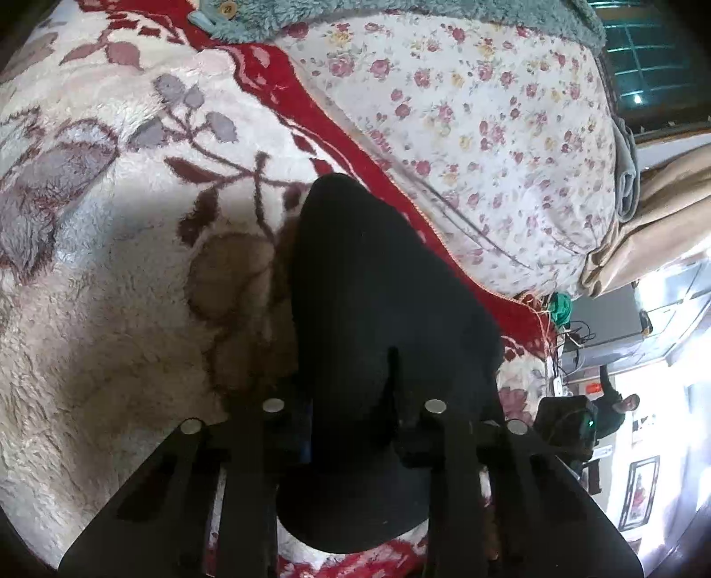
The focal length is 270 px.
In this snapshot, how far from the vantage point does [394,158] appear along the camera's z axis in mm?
354

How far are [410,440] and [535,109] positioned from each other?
0.547 m

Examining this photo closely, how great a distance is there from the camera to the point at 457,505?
44 mm

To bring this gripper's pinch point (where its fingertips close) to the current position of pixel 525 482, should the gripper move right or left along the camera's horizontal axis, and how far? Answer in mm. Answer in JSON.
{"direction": "right", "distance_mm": 45}

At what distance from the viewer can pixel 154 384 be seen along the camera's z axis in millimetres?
79

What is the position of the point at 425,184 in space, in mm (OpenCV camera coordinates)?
(112, -162, 384)

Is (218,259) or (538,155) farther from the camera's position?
(538,155)

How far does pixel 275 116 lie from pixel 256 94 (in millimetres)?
29

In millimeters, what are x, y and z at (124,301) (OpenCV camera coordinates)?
(-86, 4, 77)

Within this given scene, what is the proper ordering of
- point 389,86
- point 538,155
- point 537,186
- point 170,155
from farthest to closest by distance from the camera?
point 537,186 → point 538,155 → point 389,86 → point 170,155

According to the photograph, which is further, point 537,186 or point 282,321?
point 537,186

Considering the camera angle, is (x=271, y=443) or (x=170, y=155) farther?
(x=170, y=155)

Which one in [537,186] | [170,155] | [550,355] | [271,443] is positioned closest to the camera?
[271,443]

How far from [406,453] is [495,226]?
50.4cm

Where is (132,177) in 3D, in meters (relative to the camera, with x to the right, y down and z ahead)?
(-0.098, -0.051, 0.085)

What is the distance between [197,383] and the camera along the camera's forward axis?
9.3cm

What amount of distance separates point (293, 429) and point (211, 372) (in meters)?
0.048

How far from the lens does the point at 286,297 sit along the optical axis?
0.472ft

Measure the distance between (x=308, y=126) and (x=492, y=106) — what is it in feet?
1.032

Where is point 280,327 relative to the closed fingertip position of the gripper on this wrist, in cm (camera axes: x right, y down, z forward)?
(-3.6, -1.6, 0.4)

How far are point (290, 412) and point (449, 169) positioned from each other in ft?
1.334

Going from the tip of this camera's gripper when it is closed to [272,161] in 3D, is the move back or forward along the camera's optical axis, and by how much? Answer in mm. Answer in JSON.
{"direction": "forward", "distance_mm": 36}

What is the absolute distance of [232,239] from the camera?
12.5cm

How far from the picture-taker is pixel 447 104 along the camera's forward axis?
0.311 metres

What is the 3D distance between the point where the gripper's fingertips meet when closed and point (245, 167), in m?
0.127

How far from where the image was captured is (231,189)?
0.131 meters

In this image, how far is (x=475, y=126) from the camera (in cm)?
34.2
